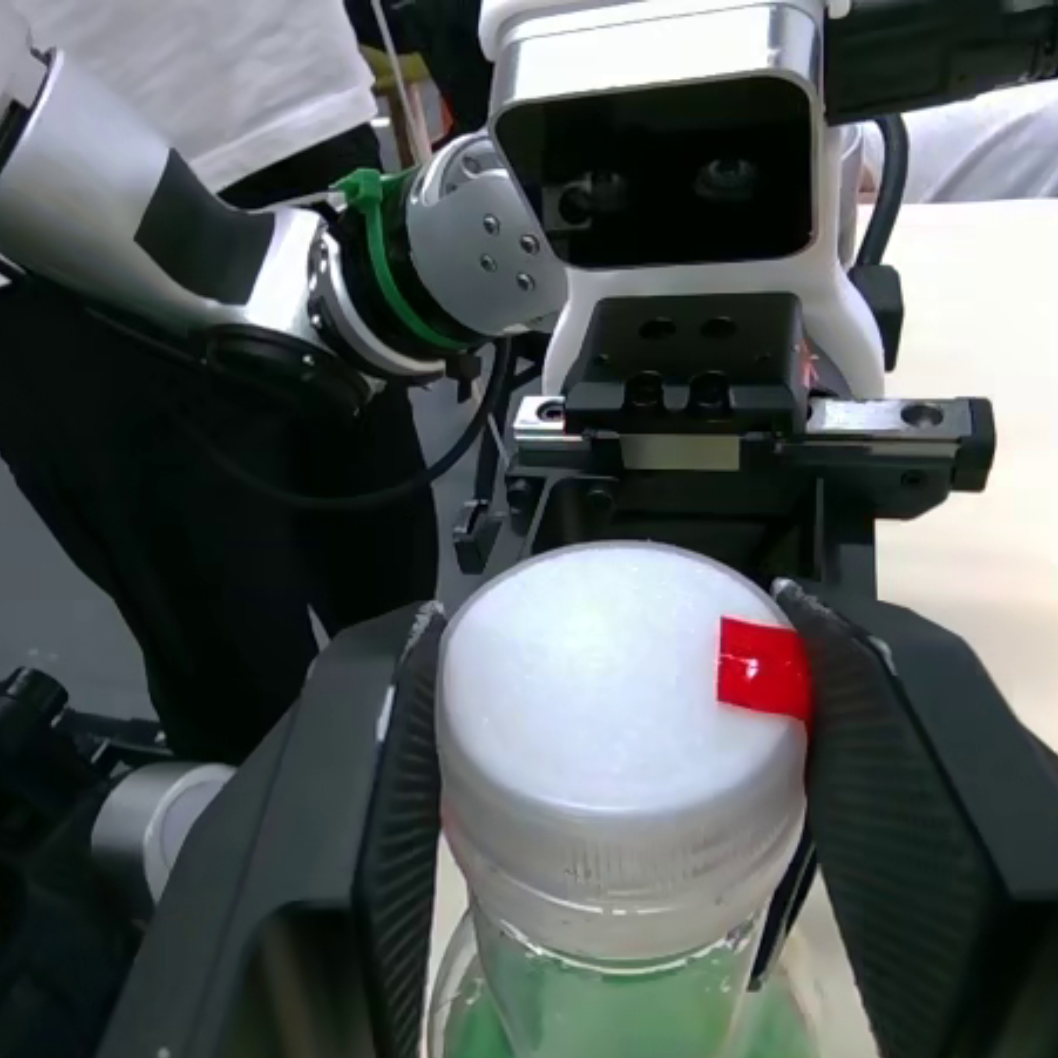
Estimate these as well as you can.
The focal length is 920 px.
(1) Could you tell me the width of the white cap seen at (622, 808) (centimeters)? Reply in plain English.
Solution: I'd put it at 3.3 cm.
